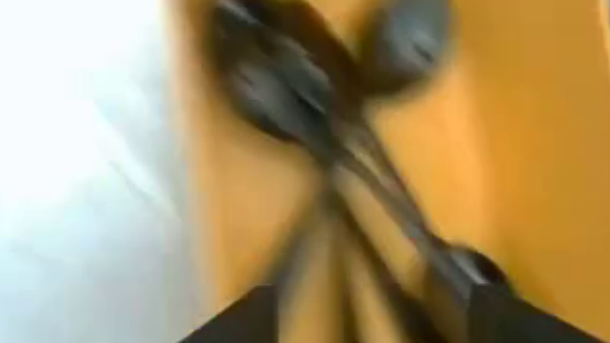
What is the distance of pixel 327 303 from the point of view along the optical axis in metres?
0.235

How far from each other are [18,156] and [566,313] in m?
0.204

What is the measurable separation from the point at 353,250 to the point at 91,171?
10.3 cm

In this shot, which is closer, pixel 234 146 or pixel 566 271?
pixel 566 271

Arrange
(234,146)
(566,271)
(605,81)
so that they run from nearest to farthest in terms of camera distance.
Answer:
(605,81) → (566,271) → (234,146)

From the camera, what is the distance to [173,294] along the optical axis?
0.227 meters

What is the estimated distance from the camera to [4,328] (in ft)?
0.696

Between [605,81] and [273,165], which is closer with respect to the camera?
[605,81]

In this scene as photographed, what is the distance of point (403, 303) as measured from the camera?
0.235m

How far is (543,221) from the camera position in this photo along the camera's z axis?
225mm

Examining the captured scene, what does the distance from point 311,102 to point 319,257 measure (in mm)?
59

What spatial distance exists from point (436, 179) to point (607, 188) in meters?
0.070

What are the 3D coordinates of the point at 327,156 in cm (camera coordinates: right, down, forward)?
(0.9, -0.6, 23.5)

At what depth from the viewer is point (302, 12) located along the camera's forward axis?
9.30 inches

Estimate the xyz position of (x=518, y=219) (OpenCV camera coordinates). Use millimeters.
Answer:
(83, 19, 237)

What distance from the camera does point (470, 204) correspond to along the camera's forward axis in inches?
9.95

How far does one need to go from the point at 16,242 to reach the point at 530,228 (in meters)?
0.187

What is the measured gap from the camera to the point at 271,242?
0.769ft

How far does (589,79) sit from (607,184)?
1.35 inches

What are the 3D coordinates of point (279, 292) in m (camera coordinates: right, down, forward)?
(-0.009, 0.045, 0.228)

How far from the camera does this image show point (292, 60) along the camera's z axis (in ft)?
0.745

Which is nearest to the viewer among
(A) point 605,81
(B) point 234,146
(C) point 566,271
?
(A) point 605,81

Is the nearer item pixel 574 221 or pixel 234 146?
pixel 574 221
